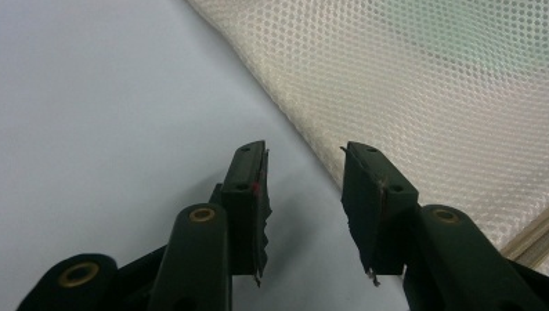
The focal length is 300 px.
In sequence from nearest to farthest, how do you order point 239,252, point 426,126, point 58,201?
point 239,252 < point 58,201 < point 426,126

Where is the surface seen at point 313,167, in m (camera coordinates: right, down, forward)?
(0.018, 0.006, 0.136)

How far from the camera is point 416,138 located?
14.6cm

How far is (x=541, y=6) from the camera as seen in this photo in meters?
0.168

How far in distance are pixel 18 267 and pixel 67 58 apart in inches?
4.01

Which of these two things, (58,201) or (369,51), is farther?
(369,51)

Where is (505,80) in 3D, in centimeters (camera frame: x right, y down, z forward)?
(13.0, -4.2, 16.7)

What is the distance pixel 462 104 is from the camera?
158 millimetres

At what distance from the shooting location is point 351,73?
0.516 feet

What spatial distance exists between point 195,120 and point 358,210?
0.090 metres

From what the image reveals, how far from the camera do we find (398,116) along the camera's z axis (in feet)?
0.493

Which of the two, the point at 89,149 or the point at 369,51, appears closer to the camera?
the point at 89,149

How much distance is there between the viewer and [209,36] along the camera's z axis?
167mm

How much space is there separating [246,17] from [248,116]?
5.6cm

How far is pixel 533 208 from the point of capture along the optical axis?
0.135m

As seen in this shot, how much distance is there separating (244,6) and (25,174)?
0.130 metres

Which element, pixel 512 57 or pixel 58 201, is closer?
pixel 58 201

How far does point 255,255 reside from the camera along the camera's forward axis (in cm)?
7.9

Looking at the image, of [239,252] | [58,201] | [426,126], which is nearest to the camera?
[239,252]

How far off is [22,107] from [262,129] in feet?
0.368

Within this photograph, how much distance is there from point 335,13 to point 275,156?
0.304 feet

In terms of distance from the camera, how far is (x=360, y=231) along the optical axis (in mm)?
85

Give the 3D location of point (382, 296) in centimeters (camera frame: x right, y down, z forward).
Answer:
(4.2, 5.5, 11.5)
